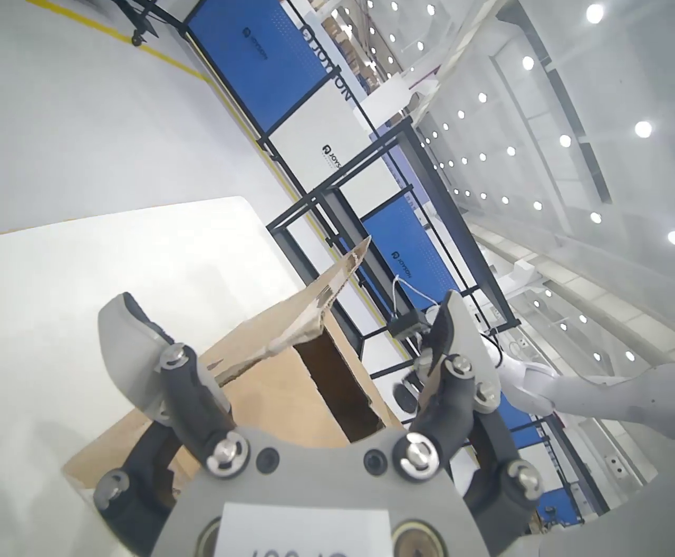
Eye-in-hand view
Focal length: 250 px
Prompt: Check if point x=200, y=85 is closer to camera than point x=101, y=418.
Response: No

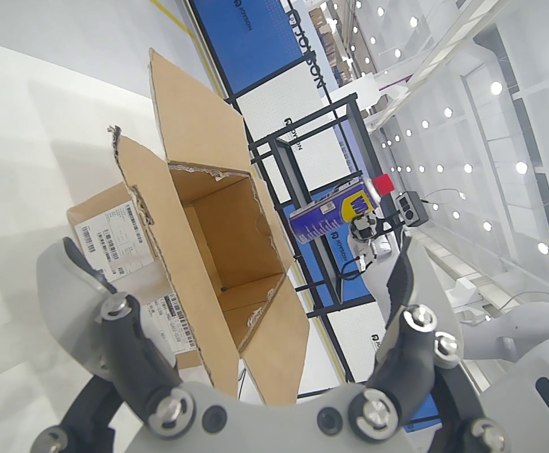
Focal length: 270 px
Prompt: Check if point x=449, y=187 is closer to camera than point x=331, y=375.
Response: No

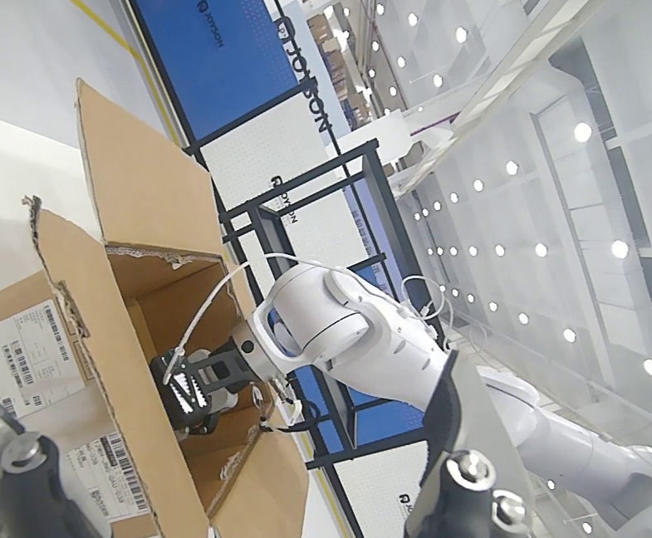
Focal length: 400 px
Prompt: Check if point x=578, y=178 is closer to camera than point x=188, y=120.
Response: No

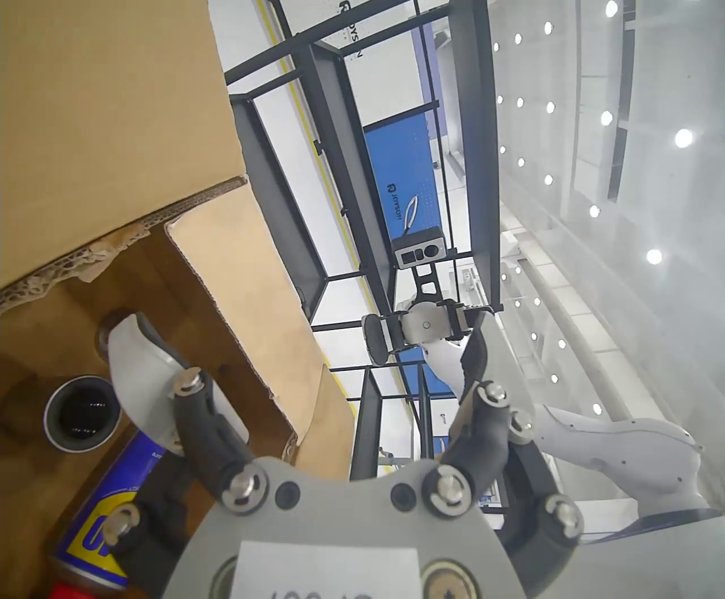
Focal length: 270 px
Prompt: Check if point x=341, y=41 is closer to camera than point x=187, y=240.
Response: No

